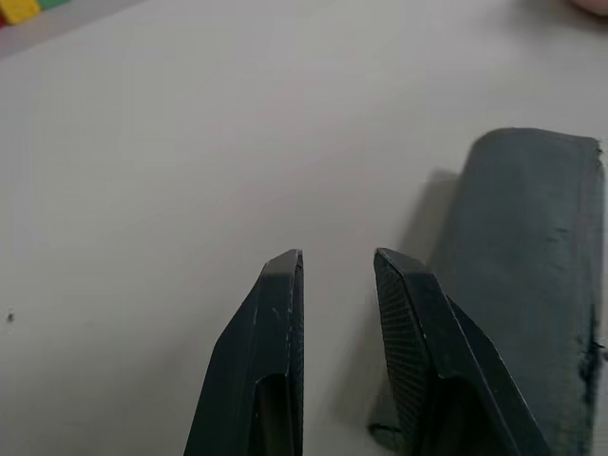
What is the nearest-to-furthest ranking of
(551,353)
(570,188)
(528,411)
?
(528,411)
(551,353)
(570,188)

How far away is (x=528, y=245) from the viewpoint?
140mm

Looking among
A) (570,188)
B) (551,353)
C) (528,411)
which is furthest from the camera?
(570,188)

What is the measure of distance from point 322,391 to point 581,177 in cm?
13.8

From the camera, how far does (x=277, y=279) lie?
0.08 meters

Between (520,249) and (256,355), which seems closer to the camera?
(256,355)

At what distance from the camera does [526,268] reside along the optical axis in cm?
13.3

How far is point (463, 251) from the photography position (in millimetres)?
144

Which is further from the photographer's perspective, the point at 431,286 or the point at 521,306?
the point at 521,306

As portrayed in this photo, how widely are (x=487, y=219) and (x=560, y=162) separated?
1.89 inches

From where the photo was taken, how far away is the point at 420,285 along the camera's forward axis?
7.4 cm

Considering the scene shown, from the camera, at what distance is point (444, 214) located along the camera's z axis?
0.19m

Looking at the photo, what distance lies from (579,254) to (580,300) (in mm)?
21

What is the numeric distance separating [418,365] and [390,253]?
33mm

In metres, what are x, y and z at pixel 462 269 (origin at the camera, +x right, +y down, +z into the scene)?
(0.058, 0.015, 0.139)

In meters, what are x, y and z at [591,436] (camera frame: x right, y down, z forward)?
(0.076, 0.055, 0.099)

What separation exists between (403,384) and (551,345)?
69 mm

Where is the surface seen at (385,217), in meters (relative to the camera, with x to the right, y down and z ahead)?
(0.040, -0.006, 0.187)

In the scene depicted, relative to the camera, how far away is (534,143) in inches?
6.81

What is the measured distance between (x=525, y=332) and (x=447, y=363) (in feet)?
0.25

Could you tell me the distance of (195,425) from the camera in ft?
0.18

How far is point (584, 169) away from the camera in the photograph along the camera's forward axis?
15.9 cm

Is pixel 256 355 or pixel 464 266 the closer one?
pixel 256 355
